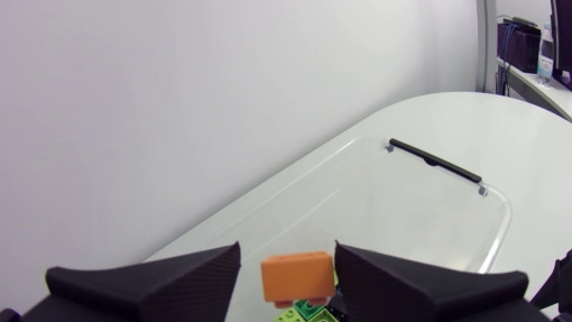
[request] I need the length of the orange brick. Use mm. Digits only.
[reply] 30
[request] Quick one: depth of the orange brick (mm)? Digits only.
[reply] 99
